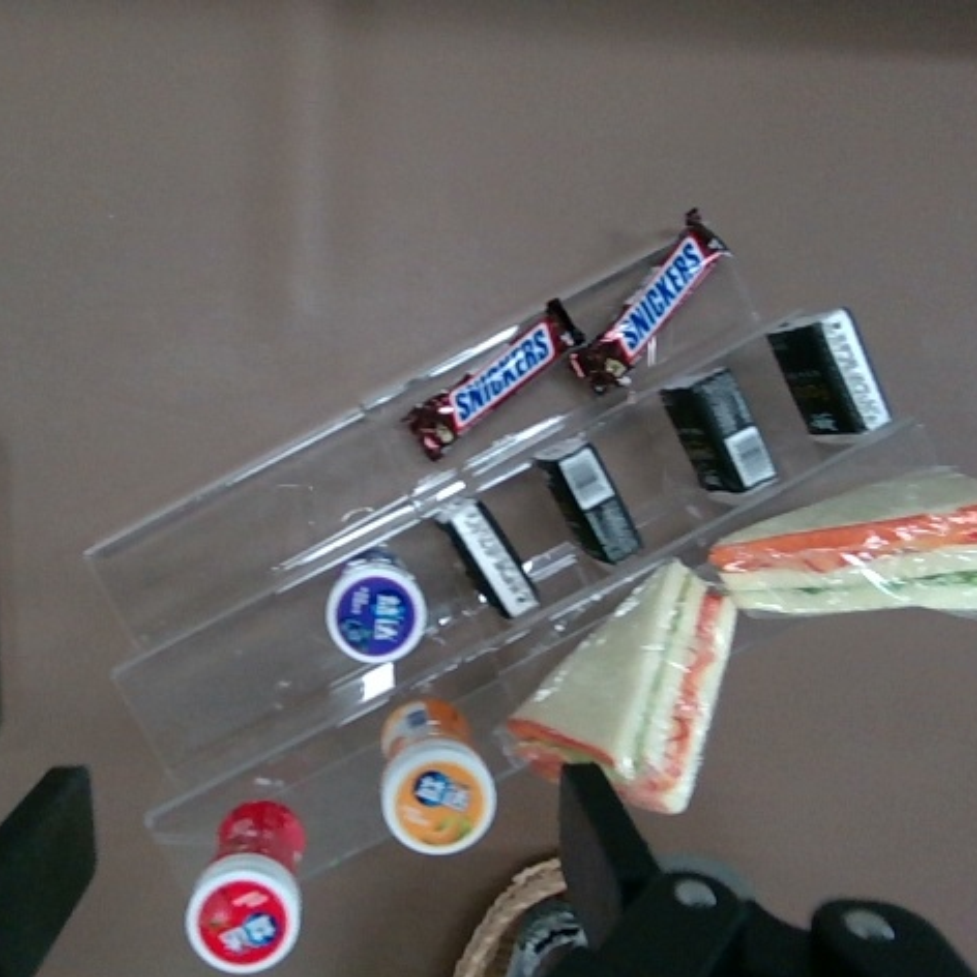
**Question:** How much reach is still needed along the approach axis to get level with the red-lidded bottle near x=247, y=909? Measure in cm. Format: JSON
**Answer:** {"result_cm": 21.4}

